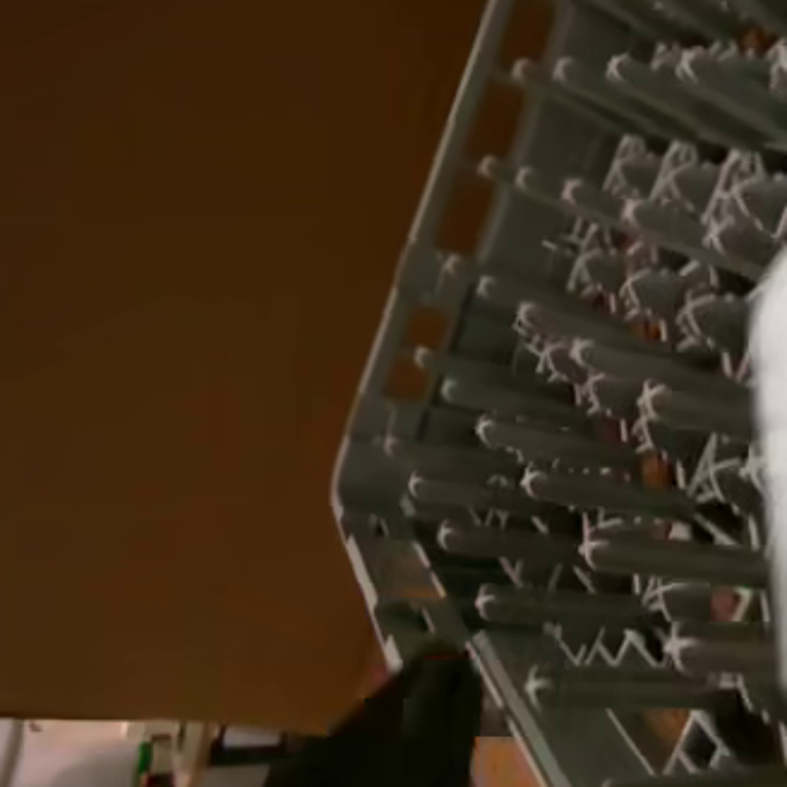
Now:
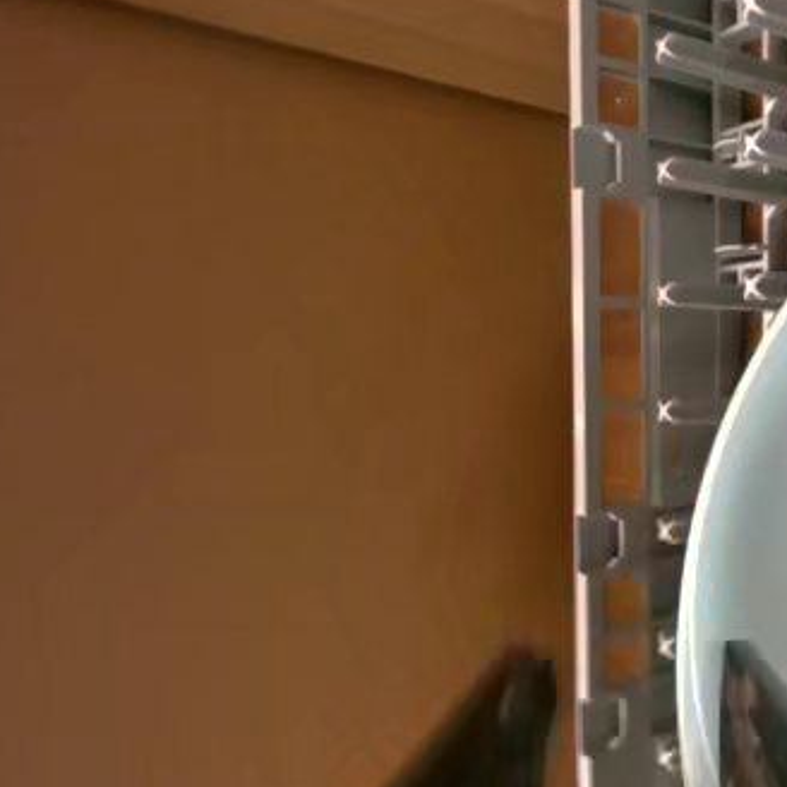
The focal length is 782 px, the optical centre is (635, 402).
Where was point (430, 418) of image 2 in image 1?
[356, 146]
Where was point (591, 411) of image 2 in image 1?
[449, 160]
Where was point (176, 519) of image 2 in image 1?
[109, 129]
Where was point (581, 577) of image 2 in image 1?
[394, 293]
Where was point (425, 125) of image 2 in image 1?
out of view
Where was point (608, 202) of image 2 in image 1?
out of view
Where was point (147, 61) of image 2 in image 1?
out of view
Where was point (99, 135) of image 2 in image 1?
out of view
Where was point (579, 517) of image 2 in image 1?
[409, 243]
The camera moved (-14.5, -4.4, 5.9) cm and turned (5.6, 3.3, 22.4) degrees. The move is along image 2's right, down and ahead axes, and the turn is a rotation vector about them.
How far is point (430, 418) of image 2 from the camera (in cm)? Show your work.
In image 1: (356, 146)
Lens distortion: small
With the camera's turn undone = (356, 146) rotated by (-5.6, -3.3, -22.4) degrees = (248, 355)
Shift in x = 248 − 430 = -182 px
Pixels from centre = 248 − 635 = -387 px
Depth = (focal length × move right − pixels from centre × move ahead) ÷ shift = (782 × (-14.5) − (-387) × 5.9) ÷ (-182) = (-11339 − (-2283.3)) ÷ (-182) = -9055.7 ÷ (-182) = 49.8 cm
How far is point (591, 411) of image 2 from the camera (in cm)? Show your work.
In image 1: (449, 160)
Lens distortion: small
With the camera's turn undone = (449, 160) rotated by (-5.6, -3.3, -22.4) degrees = (342, 333)
Shift in x = 342 − 591 = -249 px
Pixels from centre = 342 − 635 = -293 px
Depth = (focal length × move right − pixels from centre × move ahead) ÷ shift = (782 × (-14.5) − (-293) × 5.9) ÷ (-249) = (-11339 − (-1728.7)) ÷ (-249) = -9610.3 ÷ (-249) = 38.6 cm
